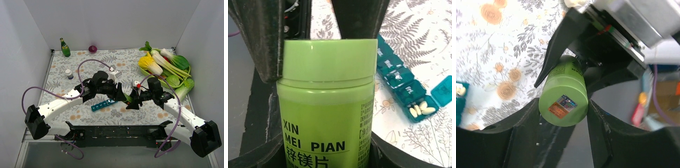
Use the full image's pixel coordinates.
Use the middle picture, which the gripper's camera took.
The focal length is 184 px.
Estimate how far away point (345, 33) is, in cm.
10.8
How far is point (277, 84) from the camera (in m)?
0.082
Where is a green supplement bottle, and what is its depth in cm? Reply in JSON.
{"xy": [327, 103], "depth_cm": 7.3}
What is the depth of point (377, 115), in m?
0.295
